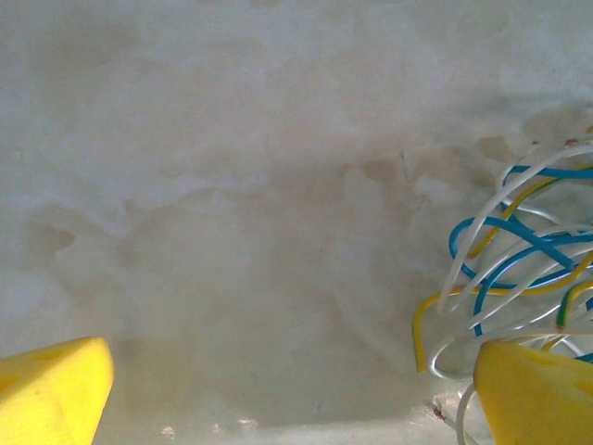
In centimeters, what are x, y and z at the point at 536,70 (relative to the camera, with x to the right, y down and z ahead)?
(7.6, -4.8, 11.1)

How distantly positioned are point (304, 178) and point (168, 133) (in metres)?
0.041

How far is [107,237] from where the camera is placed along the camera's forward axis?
0.103m

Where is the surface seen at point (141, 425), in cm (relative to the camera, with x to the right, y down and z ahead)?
(-4.3, 5.8, 10.4)

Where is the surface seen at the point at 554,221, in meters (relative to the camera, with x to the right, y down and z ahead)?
(0.082, -0.001, 0.112)

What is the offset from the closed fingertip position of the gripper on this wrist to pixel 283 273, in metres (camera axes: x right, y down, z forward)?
(-0.003, -0.020, 0.013)

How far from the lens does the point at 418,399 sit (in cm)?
10.9

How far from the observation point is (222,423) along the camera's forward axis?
0.345 ft

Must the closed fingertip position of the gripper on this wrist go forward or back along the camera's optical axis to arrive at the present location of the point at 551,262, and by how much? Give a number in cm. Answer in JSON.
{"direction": "forward", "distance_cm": 1.8}

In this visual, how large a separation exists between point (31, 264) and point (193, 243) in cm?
4.5

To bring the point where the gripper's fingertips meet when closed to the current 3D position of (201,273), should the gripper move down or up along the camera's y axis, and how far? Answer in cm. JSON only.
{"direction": "up", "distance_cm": 2.1}

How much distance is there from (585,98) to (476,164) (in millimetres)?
41

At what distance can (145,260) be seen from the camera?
103 millimetres

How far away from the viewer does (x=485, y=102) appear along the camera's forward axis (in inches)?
4.35

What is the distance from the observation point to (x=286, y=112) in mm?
106

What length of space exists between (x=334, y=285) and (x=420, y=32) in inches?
3.15

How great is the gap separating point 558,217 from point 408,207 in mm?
49

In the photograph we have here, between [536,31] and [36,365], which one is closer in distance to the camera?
[36,365]

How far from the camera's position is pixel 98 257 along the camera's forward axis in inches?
4.03

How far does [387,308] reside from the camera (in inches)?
4.27

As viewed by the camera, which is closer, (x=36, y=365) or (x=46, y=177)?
(x=36, y=365)

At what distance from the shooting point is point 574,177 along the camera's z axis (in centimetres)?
11.0

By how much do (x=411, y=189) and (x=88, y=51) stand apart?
3.99 inches

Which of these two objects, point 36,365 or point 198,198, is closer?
point 36,365

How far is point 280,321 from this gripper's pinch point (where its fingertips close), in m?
0.015
